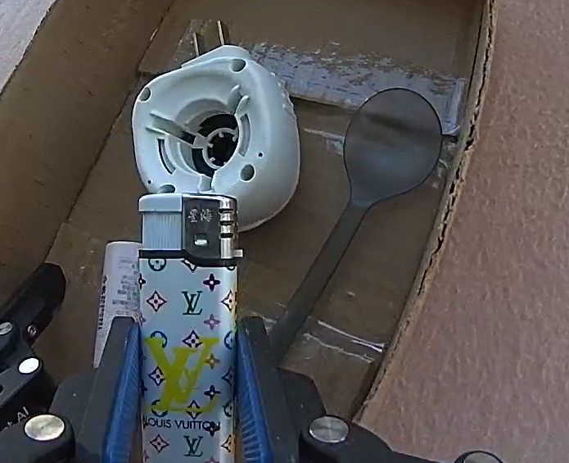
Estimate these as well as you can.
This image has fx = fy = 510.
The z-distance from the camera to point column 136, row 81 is 0.233 metres.
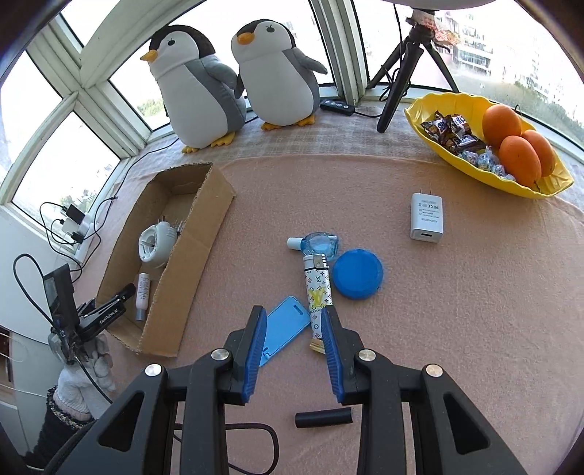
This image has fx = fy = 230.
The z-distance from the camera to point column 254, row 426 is 0.180 metres.
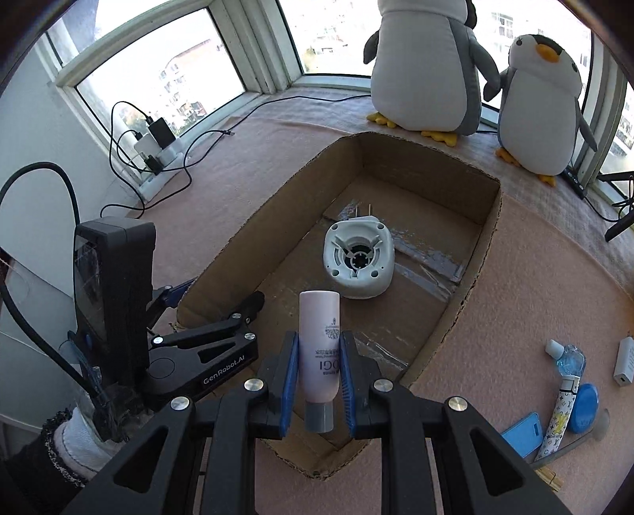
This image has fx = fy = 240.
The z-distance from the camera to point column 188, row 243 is 0.300 metres.
